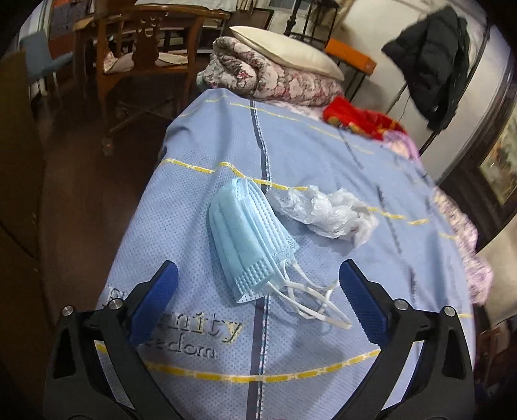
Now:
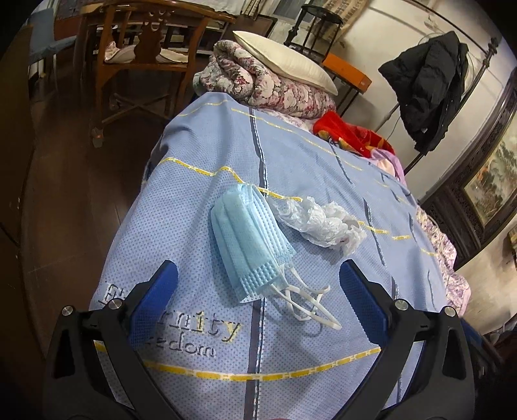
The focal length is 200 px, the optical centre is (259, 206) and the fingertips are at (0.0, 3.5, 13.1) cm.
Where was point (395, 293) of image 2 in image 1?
[413, 283]
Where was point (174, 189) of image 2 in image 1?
[173, 190]
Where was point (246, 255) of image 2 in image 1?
[239, 253]
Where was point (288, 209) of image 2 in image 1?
[290, 200]
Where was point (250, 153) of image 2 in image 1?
[252, 146]
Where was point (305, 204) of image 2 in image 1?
[308, 193]
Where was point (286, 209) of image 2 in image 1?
[288, 201]
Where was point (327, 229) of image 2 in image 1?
[333, 219]
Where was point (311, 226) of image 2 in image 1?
[316, 217]
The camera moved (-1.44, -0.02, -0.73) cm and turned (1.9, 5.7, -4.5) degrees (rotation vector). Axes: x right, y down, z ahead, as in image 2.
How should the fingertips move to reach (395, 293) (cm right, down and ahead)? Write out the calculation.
In image 1: (413, 283)
Lens distortion: too large to triangulate
Depth by eye ≈ 17.4 cm
Right of the camera ≈ 15.8 cm
Down from the camera ≈ 10.0 cm
From the fingertips = (right, down, depth) − fingertips = (15.8, 10.0, 17.4) − (0.0, 3.5, 13.1) = (15.8, 6.5, 4.3) cm
Between the fingers? no
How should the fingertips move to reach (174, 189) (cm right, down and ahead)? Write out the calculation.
In image 1: (173, 190)
Lens distortion: small
With the camera's turn undone = (173, 190) rotated by (-1.9, -5.7, 4.5) degrees = (150, 188)
Parallax in x = 150 − 174 = -24 px
Pixels from centre = 150 − 259 = -109 px
Depth = (focal length × move right − pixels from centre × move ahead) ÷ parallax = (200 × (-1.44) − (-109) × (-0.73)) ÷ (-24) = (-288 − 79.57) ÷ (-24) = -367.57 ÷ (-24) = 15.3 cm
Right of the camera ≈ -6.9 cm
Down from the camera ≈ -1.4 cm
From the fingertips = (right, down, depth) − fingertips = (-6.9, -1.4, 15.3) − (0.0, 3.5, 13.1) = (-6.9, -4.9, 2.2) cm
Between the fingers? no
